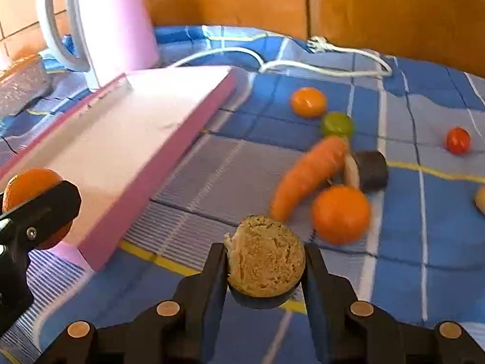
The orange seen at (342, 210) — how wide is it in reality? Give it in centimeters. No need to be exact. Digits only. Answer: 4
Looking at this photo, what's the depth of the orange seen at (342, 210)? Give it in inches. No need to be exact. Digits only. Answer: 7
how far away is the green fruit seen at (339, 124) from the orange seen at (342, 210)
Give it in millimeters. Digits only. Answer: 119
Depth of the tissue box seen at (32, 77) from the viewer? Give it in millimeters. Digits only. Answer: 476
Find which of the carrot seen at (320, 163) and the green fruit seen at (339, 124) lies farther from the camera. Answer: green fruit
